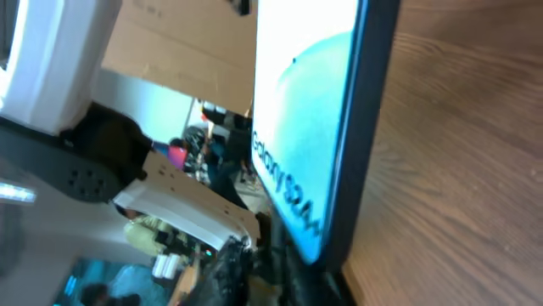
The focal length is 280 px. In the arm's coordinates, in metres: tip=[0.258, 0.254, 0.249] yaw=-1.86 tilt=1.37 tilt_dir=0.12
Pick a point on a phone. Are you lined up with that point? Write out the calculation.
Phone: at (325, 38)
Where the gripper would land if lowered straight down: right of the picture
Gap right in the picture ≈ 0.061 m (measured in the arm's xy plane; from this camera angle, the point appears left of the landing spot)
Gap up in the picture ≈ 0.030 m
Picture right, in the arm's axes = (cos(yaw), sin(yaw)) = (cos(-1.86), sin(-1.86)) = (-0.285, -0.958)
Picture up, in the arm's axes = (-sin(yaw), cos(yaw)) = (0.958, -0.285)
Move = gap right × picture right + gap up × picture up = 0.061 × (-0.285, -0.958) + 0.030 × (0.958, -0.285) = (0.011, -0.067) m
New position = tip + move = (0.258, 0.254) + (0.011, -0.067) = (0.269, 0.187) m
Distance to move = √(0.011² + (-0.067)²) = 0.068 m
Lined up (within 0.02 m)? 0.068 ≥ 0.02, so no
